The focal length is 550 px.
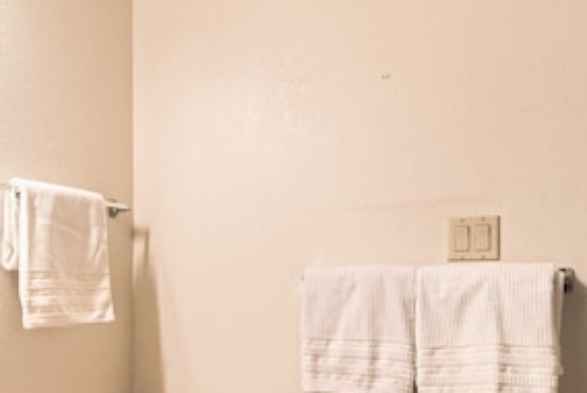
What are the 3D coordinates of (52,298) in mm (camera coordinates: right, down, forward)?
(-588, 247, 1242)

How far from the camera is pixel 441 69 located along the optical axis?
151 cm

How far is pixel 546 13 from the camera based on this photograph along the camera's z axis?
4.84ft

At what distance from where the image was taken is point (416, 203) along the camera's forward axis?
1.48 m

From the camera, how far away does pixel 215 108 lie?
1.68 metres

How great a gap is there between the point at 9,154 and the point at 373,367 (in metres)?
1.03

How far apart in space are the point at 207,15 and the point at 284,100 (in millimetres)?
377

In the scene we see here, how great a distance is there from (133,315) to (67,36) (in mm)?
861

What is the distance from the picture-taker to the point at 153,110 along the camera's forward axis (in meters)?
1.76

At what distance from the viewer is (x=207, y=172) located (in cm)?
167

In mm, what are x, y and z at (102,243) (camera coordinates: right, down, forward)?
(-528, 126, 1443)

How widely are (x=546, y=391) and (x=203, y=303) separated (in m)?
0.87

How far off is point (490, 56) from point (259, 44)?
0.59m

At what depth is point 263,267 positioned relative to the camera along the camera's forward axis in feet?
5.19

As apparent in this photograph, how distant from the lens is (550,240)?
1.40m

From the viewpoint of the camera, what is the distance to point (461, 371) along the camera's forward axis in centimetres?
130

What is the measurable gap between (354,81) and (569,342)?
0.80 meters

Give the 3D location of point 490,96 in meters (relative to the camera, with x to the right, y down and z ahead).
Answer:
(0.44, -0.22, 1.48)

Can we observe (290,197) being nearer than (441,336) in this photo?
No

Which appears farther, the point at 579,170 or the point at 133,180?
the point at 133,180
